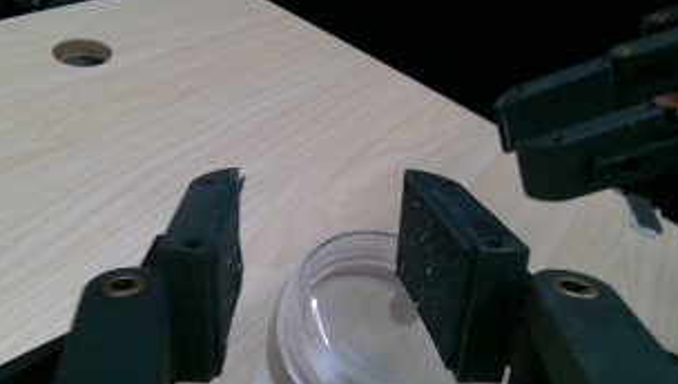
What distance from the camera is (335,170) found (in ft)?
1.26

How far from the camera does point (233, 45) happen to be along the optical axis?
1.605 feet

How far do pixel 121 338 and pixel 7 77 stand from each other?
403 mm

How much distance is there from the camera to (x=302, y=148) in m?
0.39

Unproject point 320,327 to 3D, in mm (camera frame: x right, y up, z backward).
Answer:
(-6, -44, -157)

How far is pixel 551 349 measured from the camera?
0.07m

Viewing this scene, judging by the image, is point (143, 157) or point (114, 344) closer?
point (114, 344)

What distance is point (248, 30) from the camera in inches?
20.52

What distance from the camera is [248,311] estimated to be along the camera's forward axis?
27.0cm

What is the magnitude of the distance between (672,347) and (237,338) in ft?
0.94

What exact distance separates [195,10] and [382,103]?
236mm

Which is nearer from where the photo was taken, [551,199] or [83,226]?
[551,199]

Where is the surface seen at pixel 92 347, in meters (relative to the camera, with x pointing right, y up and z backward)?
(-0.031, -0.020, -0.057)

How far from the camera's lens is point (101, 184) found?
1.015ft

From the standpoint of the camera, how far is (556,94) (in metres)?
0.19

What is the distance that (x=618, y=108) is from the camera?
189mm

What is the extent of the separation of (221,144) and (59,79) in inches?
5.86

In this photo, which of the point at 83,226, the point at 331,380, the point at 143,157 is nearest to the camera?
the point at 331,380

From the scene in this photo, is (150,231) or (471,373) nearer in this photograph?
(471,373)

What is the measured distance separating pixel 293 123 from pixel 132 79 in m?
0.14

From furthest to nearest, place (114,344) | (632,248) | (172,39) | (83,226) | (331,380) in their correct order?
(172,39)
(632,248)
(83,226)
(331,380)
(114,344)

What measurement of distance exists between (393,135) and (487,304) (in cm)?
37.0

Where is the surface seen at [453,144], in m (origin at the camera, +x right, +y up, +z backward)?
(0.103, 0.043, -0.457)
